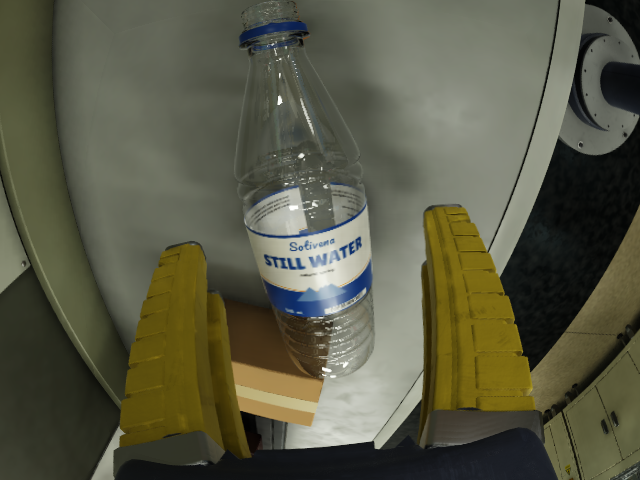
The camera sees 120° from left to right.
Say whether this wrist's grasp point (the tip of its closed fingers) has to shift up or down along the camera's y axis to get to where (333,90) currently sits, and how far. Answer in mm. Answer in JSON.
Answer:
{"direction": "up", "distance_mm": 94}

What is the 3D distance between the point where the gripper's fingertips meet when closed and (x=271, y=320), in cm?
11.0

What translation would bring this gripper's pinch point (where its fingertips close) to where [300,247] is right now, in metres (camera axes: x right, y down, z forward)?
(-0.007, -0.008, -0.012)

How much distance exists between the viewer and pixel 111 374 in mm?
306

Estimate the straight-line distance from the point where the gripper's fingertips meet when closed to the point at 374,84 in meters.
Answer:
0.101

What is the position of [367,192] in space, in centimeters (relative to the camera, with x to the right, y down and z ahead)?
(2.9, -2.9, 18.3)

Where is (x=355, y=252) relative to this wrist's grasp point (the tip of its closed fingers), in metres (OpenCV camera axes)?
(0.019, -0.006, 0.000)

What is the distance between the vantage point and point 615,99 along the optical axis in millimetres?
518

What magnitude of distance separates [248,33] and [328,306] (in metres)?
0.133

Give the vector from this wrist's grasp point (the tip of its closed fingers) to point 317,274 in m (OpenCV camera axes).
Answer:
(0.001, 0.005, -0.005)

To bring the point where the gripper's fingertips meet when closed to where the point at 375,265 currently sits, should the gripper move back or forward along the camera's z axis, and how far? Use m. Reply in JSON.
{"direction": "forward", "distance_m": 0.063}

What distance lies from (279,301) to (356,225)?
2.27 inches

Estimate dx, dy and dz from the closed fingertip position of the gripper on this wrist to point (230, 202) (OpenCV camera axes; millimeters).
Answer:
(-59, -37, 54)

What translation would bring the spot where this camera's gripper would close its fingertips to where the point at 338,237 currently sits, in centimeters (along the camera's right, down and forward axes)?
(1.0, -1.3, -1.0)

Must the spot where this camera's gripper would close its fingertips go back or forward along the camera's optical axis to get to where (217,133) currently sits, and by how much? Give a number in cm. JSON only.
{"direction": "forward", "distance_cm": 2.9}

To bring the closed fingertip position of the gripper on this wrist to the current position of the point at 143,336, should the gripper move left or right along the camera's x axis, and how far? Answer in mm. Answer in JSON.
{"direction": "left", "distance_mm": 55}

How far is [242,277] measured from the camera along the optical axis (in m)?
0.234

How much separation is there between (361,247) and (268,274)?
0.159ft

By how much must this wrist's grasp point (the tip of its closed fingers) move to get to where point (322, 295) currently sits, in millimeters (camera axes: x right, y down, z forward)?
(3, 16, 2)

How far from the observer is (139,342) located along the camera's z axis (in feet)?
0.263
